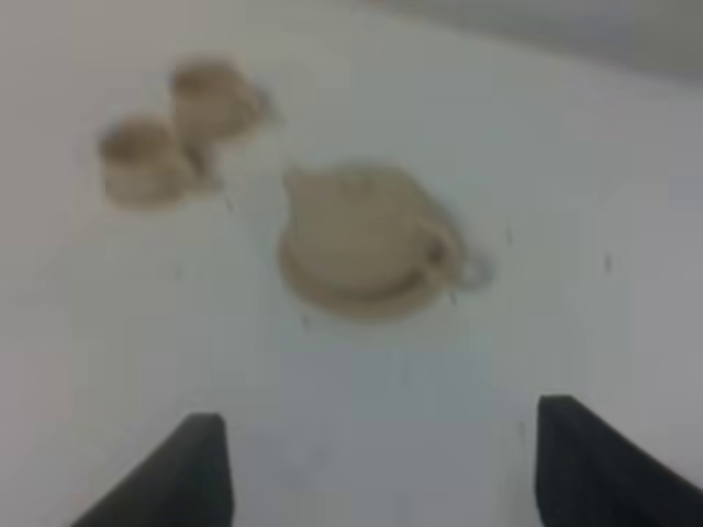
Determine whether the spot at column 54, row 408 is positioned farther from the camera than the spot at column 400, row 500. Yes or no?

yes

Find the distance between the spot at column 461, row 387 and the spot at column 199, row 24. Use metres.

around 0.468 metres

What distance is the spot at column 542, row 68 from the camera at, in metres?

around 0.538 metres

